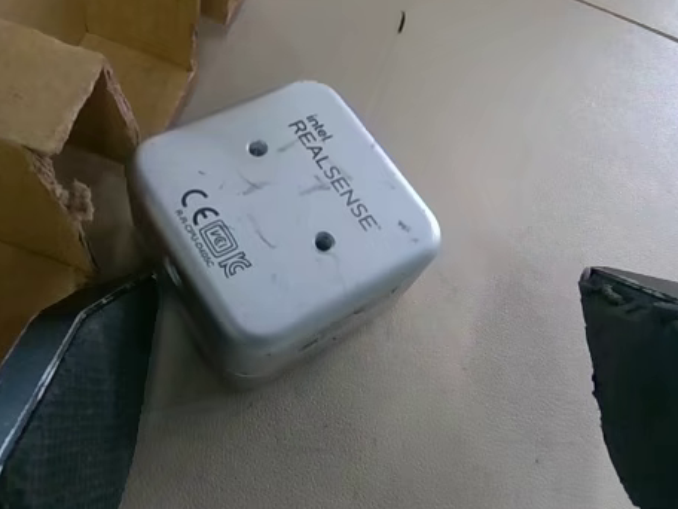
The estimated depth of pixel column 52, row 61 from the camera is 8 cm.
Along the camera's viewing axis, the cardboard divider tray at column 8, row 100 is 7 cm out.
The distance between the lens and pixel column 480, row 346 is 11 cm.
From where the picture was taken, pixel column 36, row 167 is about 7 cm away.
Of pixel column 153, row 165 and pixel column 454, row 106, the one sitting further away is pixel column 454, row 106.
